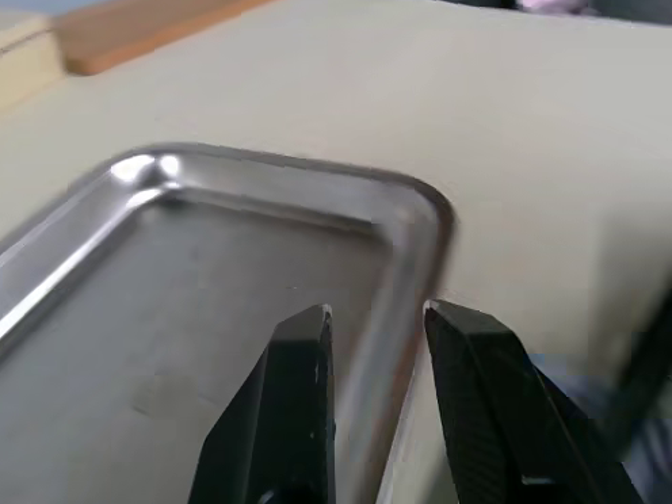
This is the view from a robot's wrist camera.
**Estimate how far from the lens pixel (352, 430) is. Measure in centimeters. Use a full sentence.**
Seen from the camera, pixel (352, 430) lies at a depth of 20.4 centimeters.

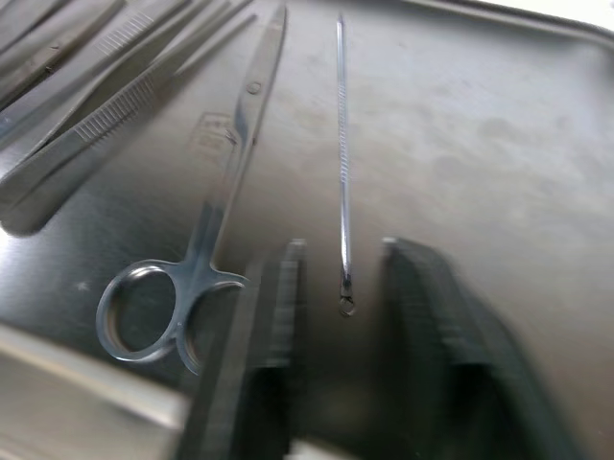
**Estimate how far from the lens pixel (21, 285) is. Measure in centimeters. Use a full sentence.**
Seen from the camera, pixel (21, 285) lies at a depth of 10.1 centimeters.

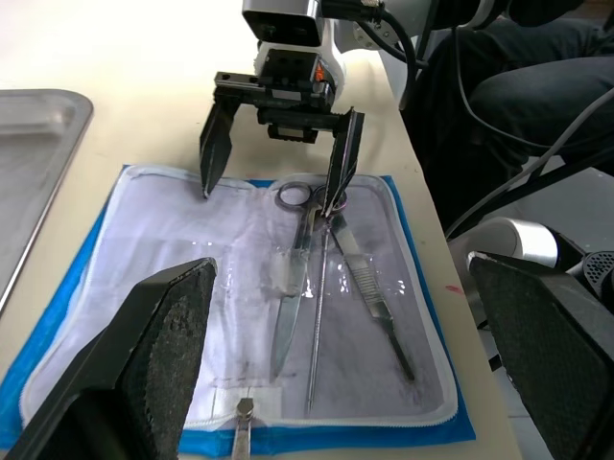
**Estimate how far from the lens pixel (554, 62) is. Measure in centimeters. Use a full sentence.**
Seen from the camera, pixel (554, 62) lies at a depth of 78.1 centimeters.

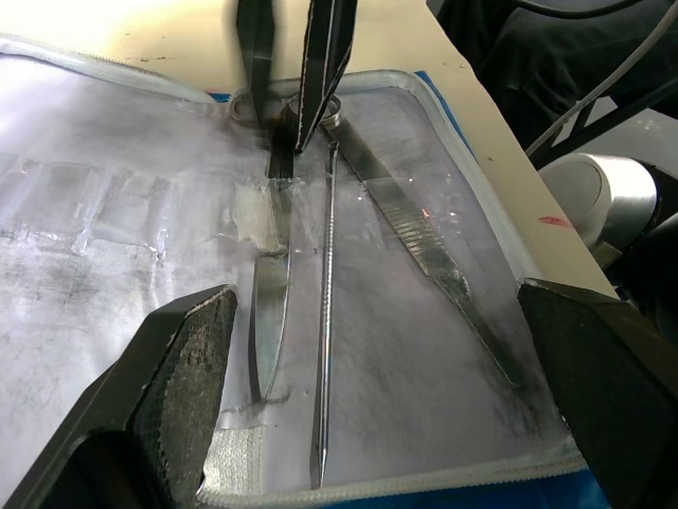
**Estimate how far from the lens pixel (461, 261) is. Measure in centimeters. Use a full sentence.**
Seen from the camera, pixel (461, 261) lies at a depth of 11.5 centimeters.

